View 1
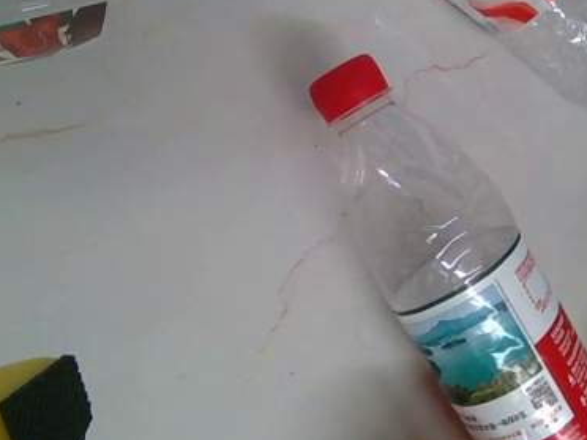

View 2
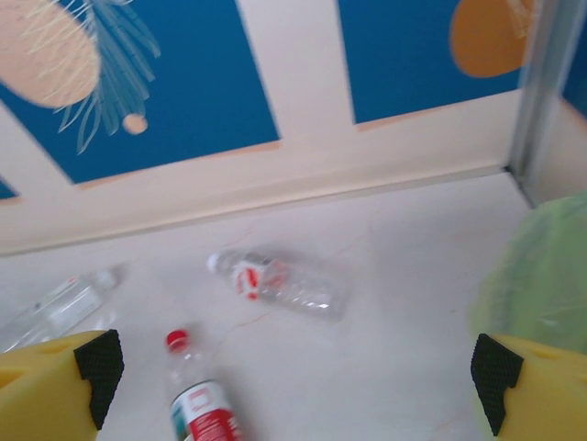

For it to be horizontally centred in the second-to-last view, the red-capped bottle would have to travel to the left.
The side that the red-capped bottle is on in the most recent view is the left.
